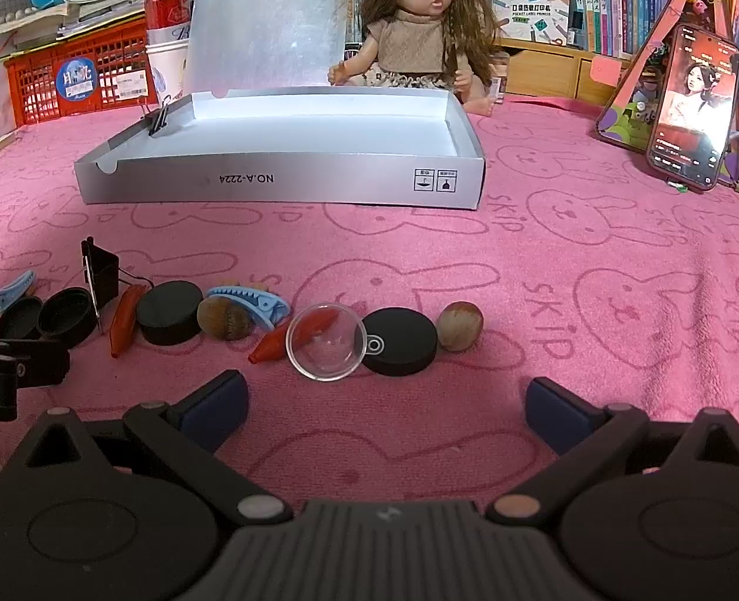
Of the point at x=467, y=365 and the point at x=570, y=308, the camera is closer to the point at x=467, y=365.
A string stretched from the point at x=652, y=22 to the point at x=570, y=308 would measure 636 mm.
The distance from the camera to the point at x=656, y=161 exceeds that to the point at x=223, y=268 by 117 mm.
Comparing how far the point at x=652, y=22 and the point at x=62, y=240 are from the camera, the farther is the point at x=652, y=22.
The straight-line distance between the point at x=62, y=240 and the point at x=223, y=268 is 140 mm.
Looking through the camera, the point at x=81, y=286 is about 210 mm away.
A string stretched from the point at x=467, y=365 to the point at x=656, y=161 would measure 329 mm.
